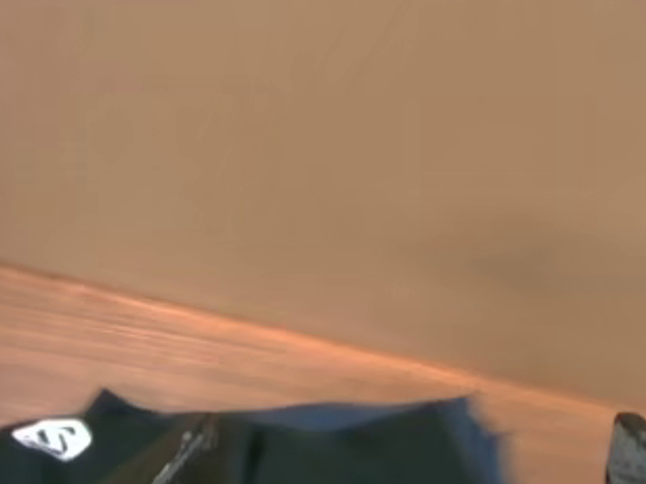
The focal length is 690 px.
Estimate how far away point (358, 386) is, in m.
0.415
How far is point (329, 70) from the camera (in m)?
0.291
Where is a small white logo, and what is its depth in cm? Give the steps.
Position in the image: (57, 436)
Edges: (17, 439), (91, 439)
Size in the image = 91 - 17 = 74 px
True size ≈ 3.0 cm
Depth = focal length × true size / size in the image = 690 × 3.0 / 74 = 28.0 cm
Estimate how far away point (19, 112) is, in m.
0.333
